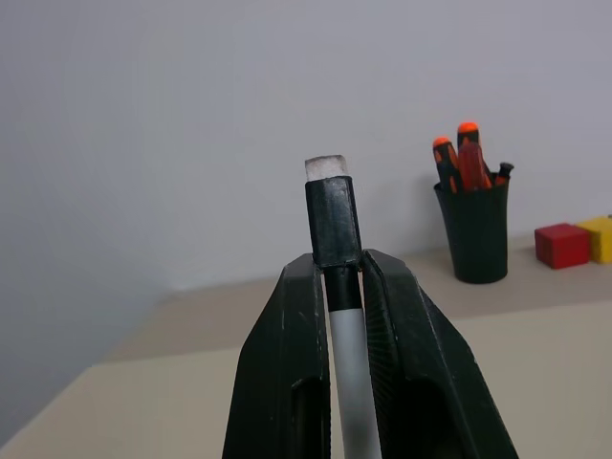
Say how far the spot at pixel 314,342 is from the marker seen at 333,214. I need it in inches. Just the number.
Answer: 1.8
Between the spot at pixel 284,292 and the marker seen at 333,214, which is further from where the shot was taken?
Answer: marker seen at 333,214
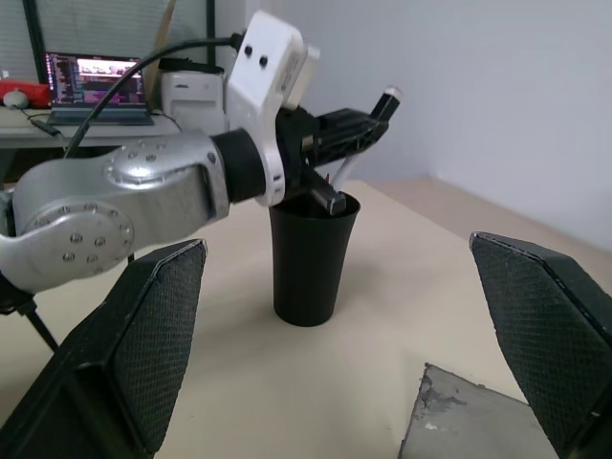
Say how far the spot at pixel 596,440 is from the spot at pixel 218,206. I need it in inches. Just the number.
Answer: 8.1
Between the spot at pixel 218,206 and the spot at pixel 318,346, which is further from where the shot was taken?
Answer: spot at pixel 318,346
